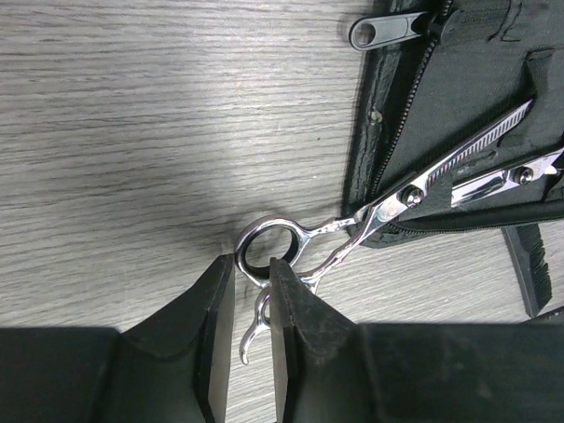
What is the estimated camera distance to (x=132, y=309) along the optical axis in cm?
14.6

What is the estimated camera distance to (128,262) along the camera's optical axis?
135 mm

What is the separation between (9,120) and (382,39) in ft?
0.377

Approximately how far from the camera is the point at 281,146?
5.60 inches

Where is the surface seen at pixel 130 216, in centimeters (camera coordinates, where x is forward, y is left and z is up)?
(12.8, 4.9, -0.2)

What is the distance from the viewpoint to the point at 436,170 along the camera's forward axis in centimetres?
17.2

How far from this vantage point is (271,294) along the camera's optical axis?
11.9cm

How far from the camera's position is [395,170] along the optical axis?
0.168 m

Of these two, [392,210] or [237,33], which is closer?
[237,33]

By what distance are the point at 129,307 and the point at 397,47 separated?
132 millimetres

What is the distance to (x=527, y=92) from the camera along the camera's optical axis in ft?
0.603

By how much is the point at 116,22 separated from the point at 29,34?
21mm

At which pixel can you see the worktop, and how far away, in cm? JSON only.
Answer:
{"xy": [48, 129], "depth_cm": 10.4}

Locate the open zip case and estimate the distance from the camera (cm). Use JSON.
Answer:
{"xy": [497, 65], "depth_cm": 16.9}

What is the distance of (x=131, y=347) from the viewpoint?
4.0 centimetres

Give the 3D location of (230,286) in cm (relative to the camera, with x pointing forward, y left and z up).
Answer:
(12.7, 1.6, -2.4)

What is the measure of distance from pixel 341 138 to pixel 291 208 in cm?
3.3

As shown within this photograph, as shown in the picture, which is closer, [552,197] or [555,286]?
[552,197]

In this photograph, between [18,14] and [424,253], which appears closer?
[18,14]
